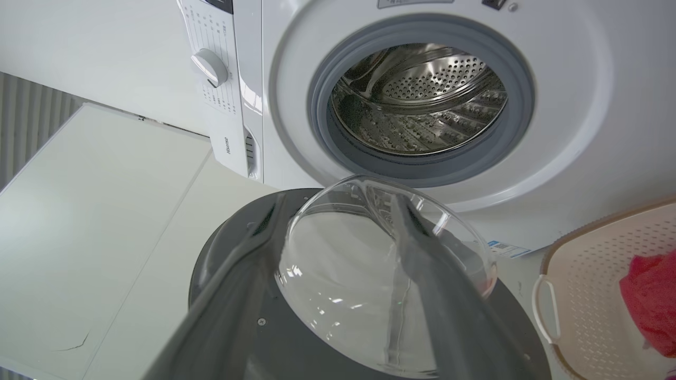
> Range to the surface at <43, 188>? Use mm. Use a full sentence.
The distance from the camera to the surface at <43, 188> is 1145 millimetres.
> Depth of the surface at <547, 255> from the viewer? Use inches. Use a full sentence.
Measured from the camera, the surface at <547, 255> is 18.7 inches away.
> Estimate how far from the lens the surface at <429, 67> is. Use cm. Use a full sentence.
Seen from the camera, the surface at <429, 67> lies at a depth of 70.1 centimetres.
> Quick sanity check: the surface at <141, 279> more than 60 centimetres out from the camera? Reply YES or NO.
YES
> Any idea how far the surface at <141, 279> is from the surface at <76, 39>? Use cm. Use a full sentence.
From the surface at <141, 279> to the surface at <76, 39> it is 107.0 centimetres.
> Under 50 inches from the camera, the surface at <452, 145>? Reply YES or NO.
YES
